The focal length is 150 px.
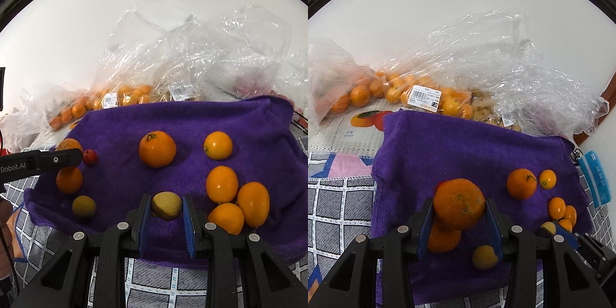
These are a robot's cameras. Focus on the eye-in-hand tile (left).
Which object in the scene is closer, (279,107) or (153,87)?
(279,107)

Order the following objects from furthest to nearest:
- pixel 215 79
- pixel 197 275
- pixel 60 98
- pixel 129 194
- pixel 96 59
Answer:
pixel 96 59 > pixel 60 98 > pixel 215 79 > pixel 129 194 > pixel 197 275

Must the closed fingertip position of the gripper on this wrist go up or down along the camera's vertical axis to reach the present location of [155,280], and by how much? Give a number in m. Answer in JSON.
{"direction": "down", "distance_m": 0.069}

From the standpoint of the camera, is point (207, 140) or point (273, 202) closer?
point (273, 202)

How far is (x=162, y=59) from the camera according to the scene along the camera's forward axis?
10.06 inches

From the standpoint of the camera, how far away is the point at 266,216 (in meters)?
0.089

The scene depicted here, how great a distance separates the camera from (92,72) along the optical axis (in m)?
0.353

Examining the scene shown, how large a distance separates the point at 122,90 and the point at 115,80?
3.4 centimetres

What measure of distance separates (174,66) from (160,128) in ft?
0.439

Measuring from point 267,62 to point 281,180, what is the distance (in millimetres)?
172

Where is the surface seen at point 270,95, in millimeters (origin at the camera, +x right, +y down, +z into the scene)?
(194, -105, 175)

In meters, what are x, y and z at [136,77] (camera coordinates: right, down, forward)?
(-0.040, -0.167, 0.286)

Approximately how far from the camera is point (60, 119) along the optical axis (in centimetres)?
33.8

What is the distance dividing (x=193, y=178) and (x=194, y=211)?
70 millimetres

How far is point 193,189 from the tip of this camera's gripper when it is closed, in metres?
0.036

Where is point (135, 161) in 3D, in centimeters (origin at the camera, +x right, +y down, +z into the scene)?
(-2.4, 0.9, 19.2)

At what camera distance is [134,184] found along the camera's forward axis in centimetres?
16.8

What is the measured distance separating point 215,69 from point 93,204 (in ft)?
0.848

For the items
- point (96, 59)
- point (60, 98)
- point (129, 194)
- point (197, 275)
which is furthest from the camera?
point (96, 59)

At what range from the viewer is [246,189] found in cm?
10.7

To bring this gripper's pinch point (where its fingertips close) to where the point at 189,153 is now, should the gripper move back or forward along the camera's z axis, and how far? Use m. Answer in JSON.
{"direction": "forward", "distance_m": 0.055}

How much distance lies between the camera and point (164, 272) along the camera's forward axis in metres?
0.098

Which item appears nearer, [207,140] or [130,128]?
[207,140]

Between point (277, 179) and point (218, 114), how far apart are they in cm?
12.9

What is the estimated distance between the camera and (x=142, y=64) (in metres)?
0.272

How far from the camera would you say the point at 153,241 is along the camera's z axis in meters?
0.118

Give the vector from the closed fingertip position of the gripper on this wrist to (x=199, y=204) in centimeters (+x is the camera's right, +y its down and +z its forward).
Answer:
(3.2, 0.7, 0.6)
